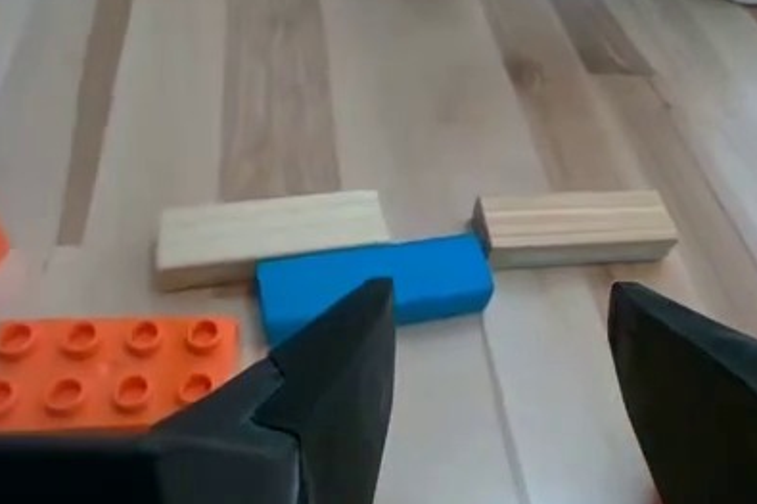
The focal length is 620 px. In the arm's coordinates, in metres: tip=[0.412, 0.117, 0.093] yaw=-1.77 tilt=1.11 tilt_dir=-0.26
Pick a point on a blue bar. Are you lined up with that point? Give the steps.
Blue bar: pixel (432, 271)
Spot straight below the gripper: (443, 488)
Gap right in the image ≈ -0.007 m
Gap up in the image ≈ 0.063 m
Image right, in the arm's axes = (cos(yaw), sin(yaw)) = (cos(-1.77), sin(-1.77)) = (-0.198, -0.980)
Image up, in the arm's axes = (-sin(yaw), cos(yaw)) = (0.980, -0.198)
Move = gap right × image right + gap up × image up = -0.007 × (-0.198, -0.980) + 0.063 × (0.980, -0.198) = (0.063, -0.006) m
Target = tip + move = (0.412, 0.117) + (0.063, -0.006) = (0.475, 0.111) m
Distance to move = √(0.063² + (-0.006)²) = 0.063 m
Lined up (within 0.02 m)? 0.063 ≥ 0.02, so no
